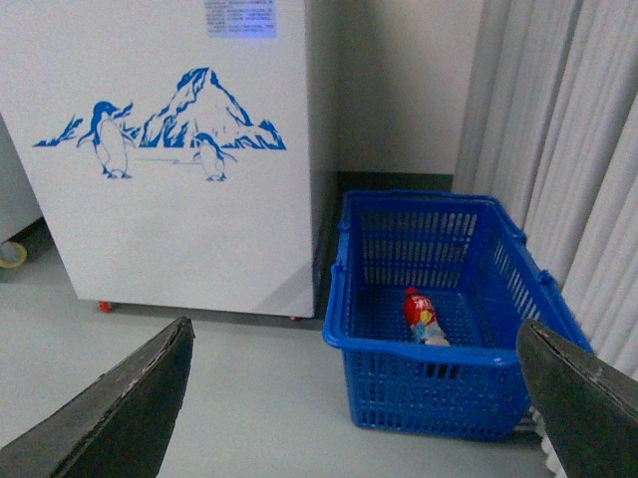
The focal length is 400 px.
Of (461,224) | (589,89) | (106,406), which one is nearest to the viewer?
(106,406)

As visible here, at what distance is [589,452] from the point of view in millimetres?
78

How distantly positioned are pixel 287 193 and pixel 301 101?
158 millimetres

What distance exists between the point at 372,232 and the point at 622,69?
0.522 meters

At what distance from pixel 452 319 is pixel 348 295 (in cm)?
29.3

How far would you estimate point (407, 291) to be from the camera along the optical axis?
0.876m

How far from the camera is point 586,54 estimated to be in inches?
19.27

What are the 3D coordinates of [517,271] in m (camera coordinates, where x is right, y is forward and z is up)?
(0.337, 0.671, -0.047)

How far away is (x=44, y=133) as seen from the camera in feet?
2.170

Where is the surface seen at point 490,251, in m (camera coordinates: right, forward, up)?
(0.348, 0.804, -0.016)

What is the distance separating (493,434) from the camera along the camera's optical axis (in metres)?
0.635

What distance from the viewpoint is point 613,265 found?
458 millimetres

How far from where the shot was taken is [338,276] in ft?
2.111

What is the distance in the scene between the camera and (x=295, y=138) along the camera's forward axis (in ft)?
2.069

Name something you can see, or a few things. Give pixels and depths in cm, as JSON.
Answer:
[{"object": "drink", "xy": [423, 317], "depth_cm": 78.0}, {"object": "blue basket", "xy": [439, 397], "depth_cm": 59.4}]

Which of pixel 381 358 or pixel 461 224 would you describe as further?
pixel 461 224

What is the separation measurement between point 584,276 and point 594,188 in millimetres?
116

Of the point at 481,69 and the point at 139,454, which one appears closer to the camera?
the point at 139,454
